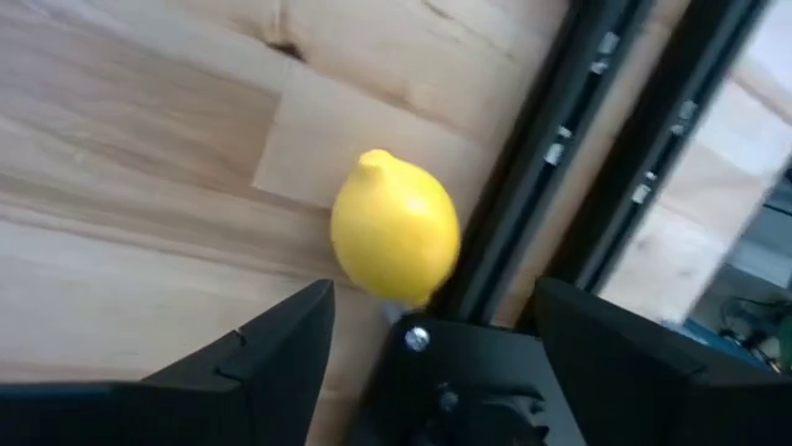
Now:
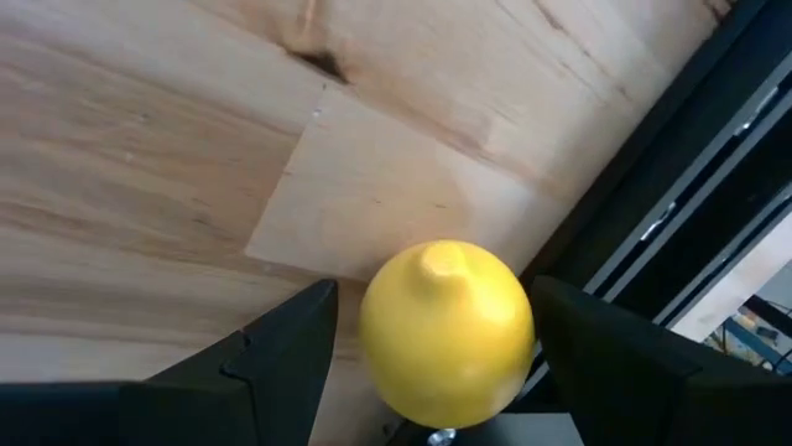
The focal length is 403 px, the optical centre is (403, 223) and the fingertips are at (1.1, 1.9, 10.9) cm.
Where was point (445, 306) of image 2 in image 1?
[373, 185]
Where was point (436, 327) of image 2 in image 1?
[371, 199]
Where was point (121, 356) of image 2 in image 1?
[169, 268]
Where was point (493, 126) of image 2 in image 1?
[415, 89]
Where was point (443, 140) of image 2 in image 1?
[382, 99]
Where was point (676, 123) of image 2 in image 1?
[555, 74]
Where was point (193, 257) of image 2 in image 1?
[218, 187]
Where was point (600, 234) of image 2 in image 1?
[519, 166]
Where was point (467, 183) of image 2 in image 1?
[405, 132]
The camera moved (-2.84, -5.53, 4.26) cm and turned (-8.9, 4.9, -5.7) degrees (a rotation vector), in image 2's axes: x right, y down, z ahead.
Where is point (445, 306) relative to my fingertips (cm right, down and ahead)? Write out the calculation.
In image 1: (373, 185)
Lens distortion: small
With the camera's turn undone = (373, 185) rotated by (8.9, -4.9, 5.7) degrees = (344, 115)
Parallax in y = 115 - 306 = -191 px
Pixels from centre = 115 - 223 = -108 px
Depth = (focal length * move down - pixels from centre * move ahead) / parallax = (403 * (-5.53) - (-108) * 4.26) / (-191) = (-2228.59 - (-460.08)) / (-191) = -1768.51 / (-191) = 9.3 cm
Right of the camera = (x - centre x) * depth / focal length = (445 - 403) * 9.3 / 403 = 1.0 cm
Down from the camera = (y - centre y) * depth / focal length = (306 - 223) * 9.3 / 403 = 1.9 cm
Offset = (right, down, depth) - fingertips = (1.0, 1.9, 9.3) - (1.1, 1.9, 10.9) = (-0.1, 0.0, -1.6) cm
Would the fingertips close on that exact spot? yes
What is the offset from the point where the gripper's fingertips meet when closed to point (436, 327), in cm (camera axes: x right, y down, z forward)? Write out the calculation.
In image 1: (371, 199)
Lens distortion: small
With the camera's turn undone = (371, 199) rotated by (8.9, -4.9, 5.7) degrees = (341, 130)
Parallax in y = 130 - 327 = -197 px
Pixels from centre = 130 - 223 = -93 px
Depth = (focal length * move down - pixels from centre * move ahead) / parallax = (403 * (-5.53) - (-93) * 4.26) / (-197) = (-2228.59 - (-396.18)) / (-197) = -1832.41 / (-197) = 9.3 cm
Right of the camera = (x - centre x) * depth / focal length = (436 - 403) * 9.3 / 403 = 0.8 cm
Down from the camera = (y - centre y) * depth / focal length = (327 - 223) * 9.3 / 403 = 2.4 cm
Offset = (right, down, depth) - fingertips = (0.8, 2.4, 9.3) - (1.1, 1.9, 10.9) = (-0.3, 0.5, -1.6) cm
Would the fingertips close on that exact spot? yes
